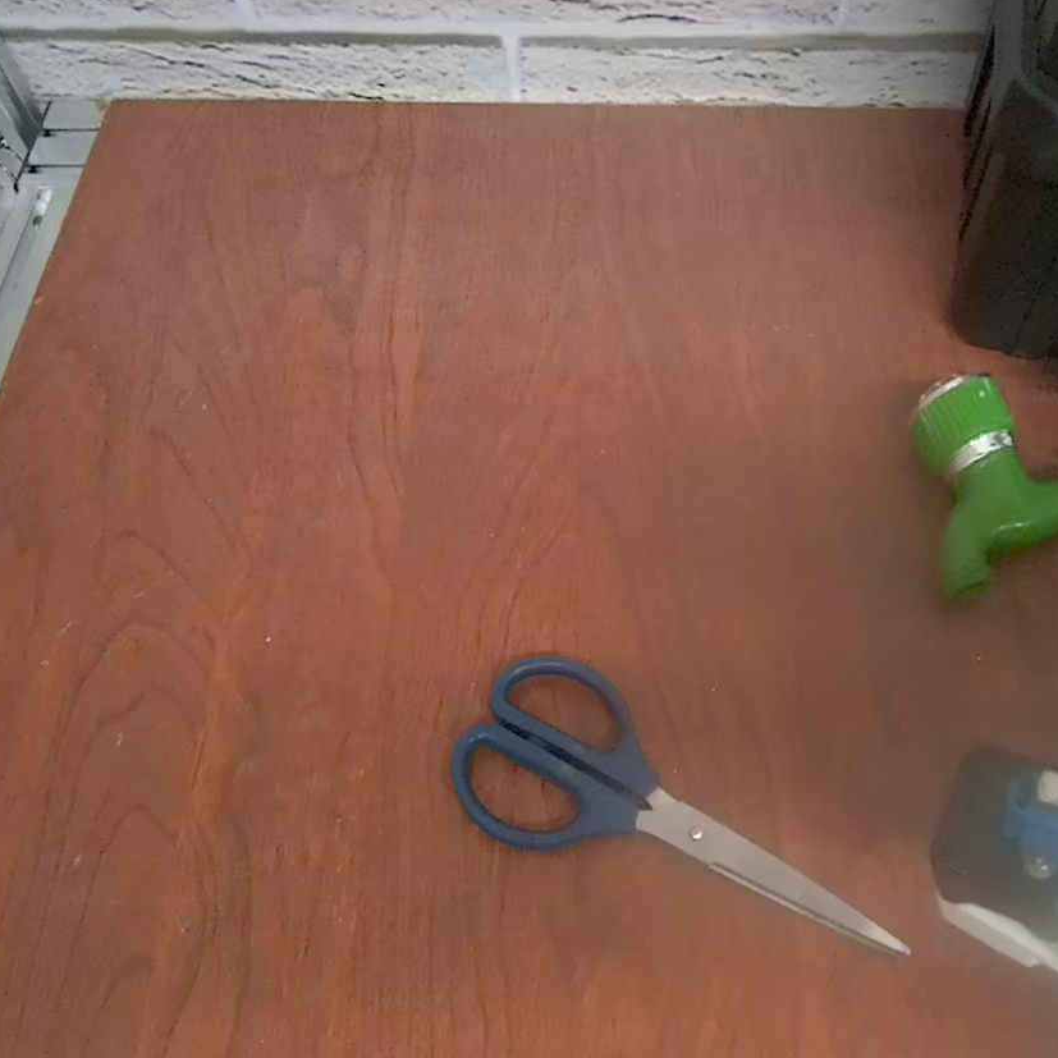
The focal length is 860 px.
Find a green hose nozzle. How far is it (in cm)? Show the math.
Pixel: (1008, 508)
Edges: (953, 379), (1049, 538)
Span in pixels = sqrt((1049 - 953)^2 + (538 - 379)^2) = 186 px
Real span: about 7.1 cm
Depth = focal length * real span / span in pixels = 860 * 7.1 / 186 = 32.8 cm
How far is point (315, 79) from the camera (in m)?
0.484
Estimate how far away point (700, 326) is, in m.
0.406
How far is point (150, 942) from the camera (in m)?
0.283
